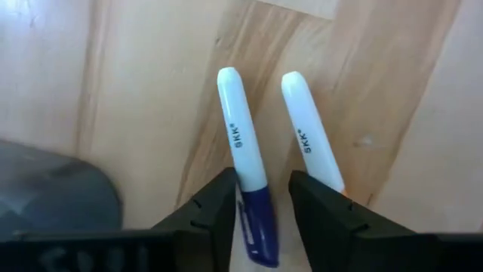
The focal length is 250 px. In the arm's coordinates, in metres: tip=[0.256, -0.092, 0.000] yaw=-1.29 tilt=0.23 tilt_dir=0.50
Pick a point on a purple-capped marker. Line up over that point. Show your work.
Purple-capped marker: pixel (243, 154)
Going straight down, the gripper lands at: (266, 181)
Offset right in the image ≈ -0.009 m
Offset up in the image ≈ 0.014 m
Image right, in the arm's axes = (cos(yaw), sin(yaw)) = (cos(-1.29), sin(-1.29)) = (0.277, -0.961)
Image up, in the arm's axes = (-sin(yaw), cos(yaw)) = (0.961, 0.277)
Move = offset right × image right + offset up × image up = -0.009 × (0.277, -0.961) + 0.014 × (0.961, 0.277) = (0.011, 0.013) m
Goal = tip + move = (0.256, -0.092) + (0.011, 0.013) = (0.267, -0.079) m
Distance to move = √(0.011² + 0.013²) = 0.017 m
Already lined up (within 0.02 m)? 0.017 < 0.02, so yes
